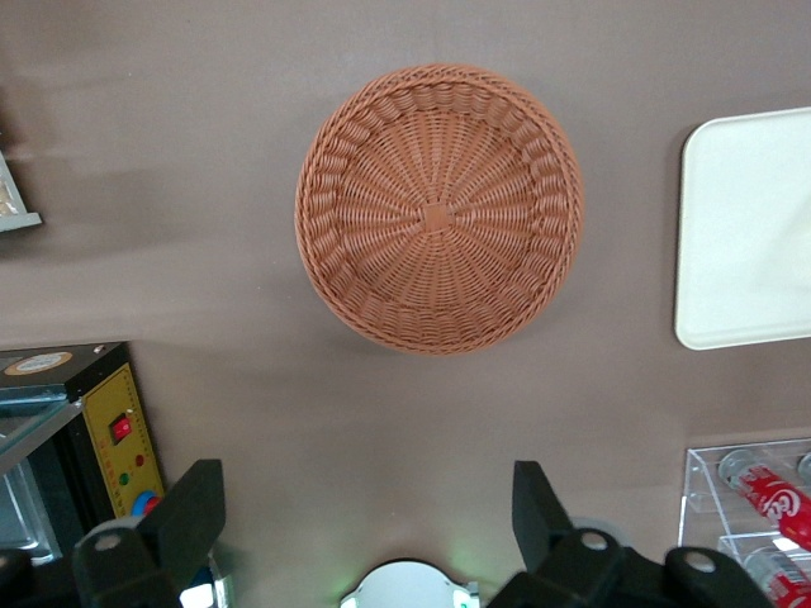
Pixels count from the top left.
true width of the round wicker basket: 0.288 m
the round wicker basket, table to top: 0.060 m
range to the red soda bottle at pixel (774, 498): 0.568 m
